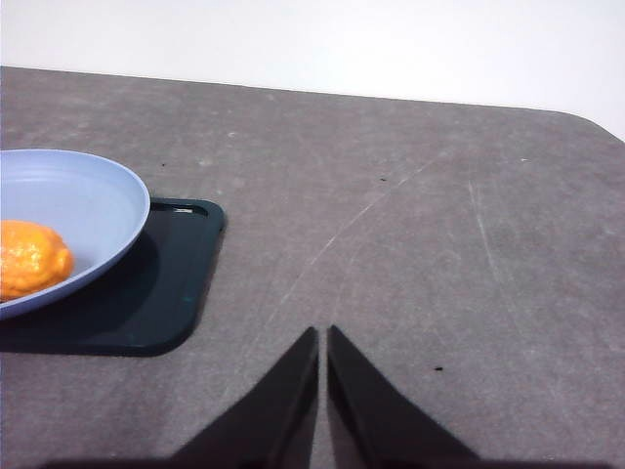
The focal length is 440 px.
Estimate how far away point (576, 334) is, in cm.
29.6
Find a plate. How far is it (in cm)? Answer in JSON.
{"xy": [79, 200], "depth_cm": 35.9}
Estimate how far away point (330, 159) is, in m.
0.491
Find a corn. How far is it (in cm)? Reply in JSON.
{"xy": [30, 260], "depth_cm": 24.6}
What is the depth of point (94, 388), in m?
0.231
